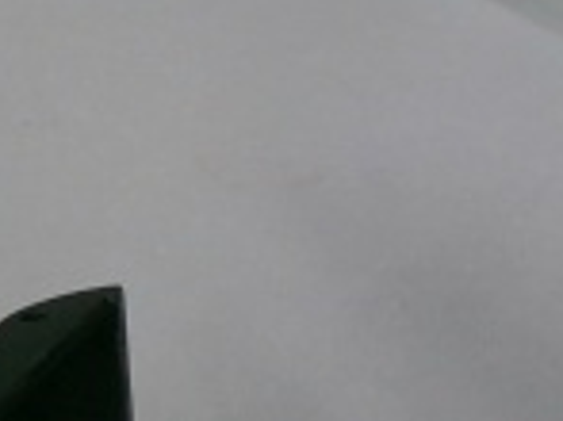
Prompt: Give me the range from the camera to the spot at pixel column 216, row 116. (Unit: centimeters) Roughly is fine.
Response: 19 centimeters

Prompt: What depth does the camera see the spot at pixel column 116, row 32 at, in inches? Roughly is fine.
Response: 9 inches

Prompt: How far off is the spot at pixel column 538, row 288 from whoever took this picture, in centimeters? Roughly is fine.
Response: 15 centimeters

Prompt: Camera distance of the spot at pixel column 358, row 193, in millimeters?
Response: 172 millimeters

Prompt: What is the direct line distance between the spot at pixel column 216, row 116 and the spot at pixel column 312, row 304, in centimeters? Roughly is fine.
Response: 6 centimeters

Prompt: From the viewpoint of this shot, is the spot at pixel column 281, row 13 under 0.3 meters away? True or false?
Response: true

